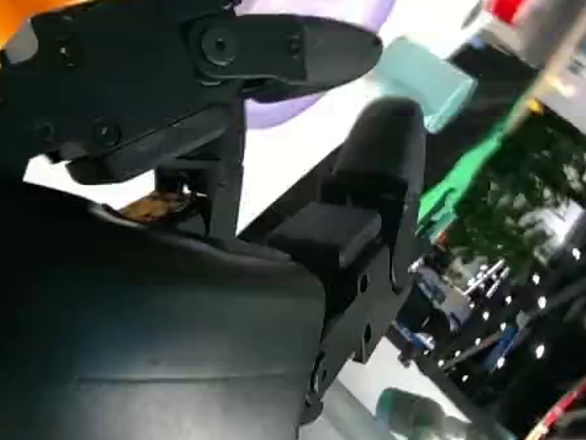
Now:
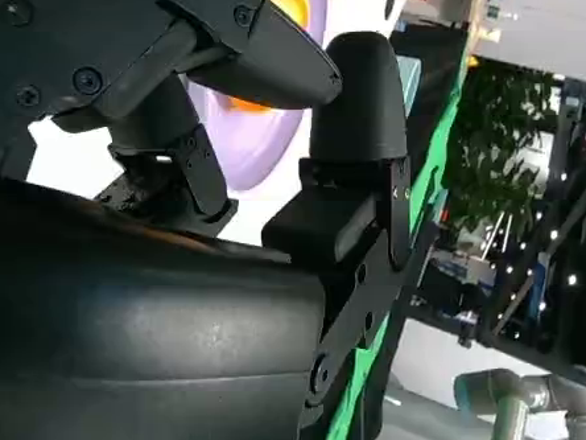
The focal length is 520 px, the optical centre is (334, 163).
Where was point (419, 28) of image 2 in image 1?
[493, 51]
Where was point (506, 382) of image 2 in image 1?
[430, 413]
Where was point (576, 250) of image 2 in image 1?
[555, 325]
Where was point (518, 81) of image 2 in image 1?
[570, 143]
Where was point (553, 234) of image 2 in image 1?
[541, 301]
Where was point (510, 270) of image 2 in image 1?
[485, 315]
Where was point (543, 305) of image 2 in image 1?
[501, 362]
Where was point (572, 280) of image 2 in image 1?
[539, 351]
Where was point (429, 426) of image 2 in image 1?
[343, 421]
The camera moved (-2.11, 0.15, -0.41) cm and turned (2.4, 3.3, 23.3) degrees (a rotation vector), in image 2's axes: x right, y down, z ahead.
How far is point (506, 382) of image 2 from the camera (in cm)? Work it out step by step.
Same point in image 1: (430, 413)
Lens distortion: small
Corrected for the turn = (430, 413) rotated by (-2.4, -3.3, -23.3) degrees = (497, 383)
Parallax in x = 497 - 506 = -9 px, too small to triangulate
Depth by eye ~ 139.1 cm
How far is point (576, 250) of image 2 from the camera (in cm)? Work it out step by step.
Same point in image 1: (555, 325)
Lens distortion: small
Corrected for the turn = (555, 325) rotated by (-2.4, -3.3, -23.3) degrees = (572, 250)
Parallax in x = 572 - 576 = -4 px, too small to triangulate
Depth by eye ~ 470.3 cm
